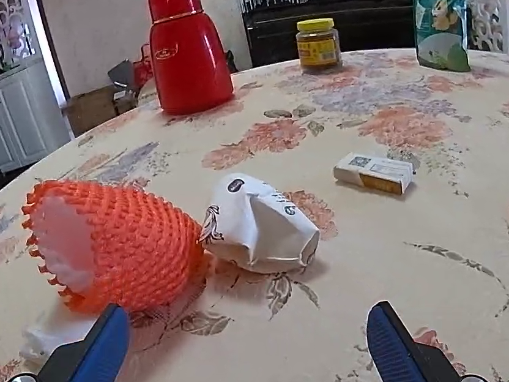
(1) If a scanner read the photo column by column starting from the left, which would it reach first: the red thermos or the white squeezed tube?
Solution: the white squeezed tube
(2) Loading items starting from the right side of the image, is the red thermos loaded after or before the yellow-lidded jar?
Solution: after
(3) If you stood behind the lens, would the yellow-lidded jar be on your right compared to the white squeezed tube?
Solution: yes
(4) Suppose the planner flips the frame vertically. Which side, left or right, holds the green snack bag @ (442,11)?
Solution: right
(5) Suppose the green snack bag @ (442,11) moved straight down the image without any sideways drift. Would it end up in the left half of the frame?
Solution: no
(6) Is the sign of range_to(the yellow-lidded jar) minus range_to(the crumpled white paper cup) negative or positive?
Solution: positive
